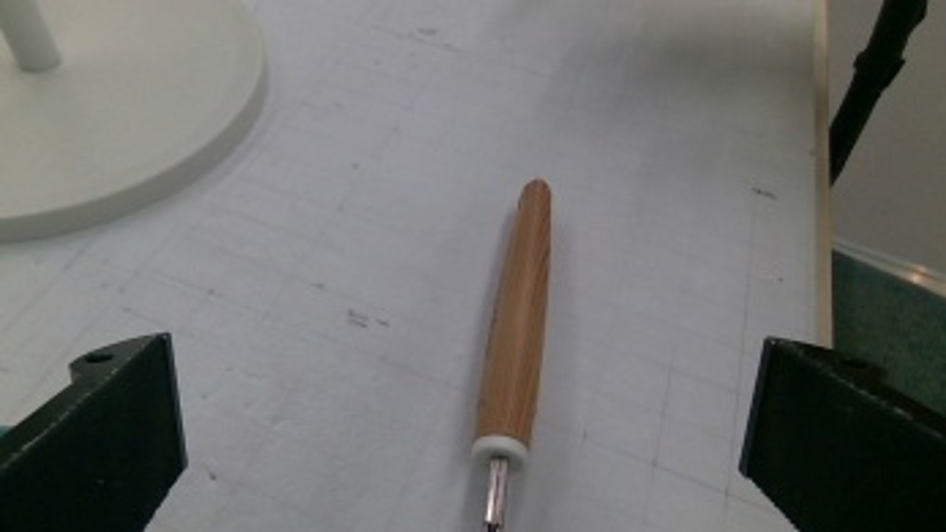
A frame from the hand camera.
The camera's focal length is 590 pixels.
Query: i need the depth for the wooden handle
Answer in a sentence.
Result: Looking through the camera, the wooden handle is about 7.1 in away.
Query: Test: the wooden handle width greater than 1.6 in?
Result: No.
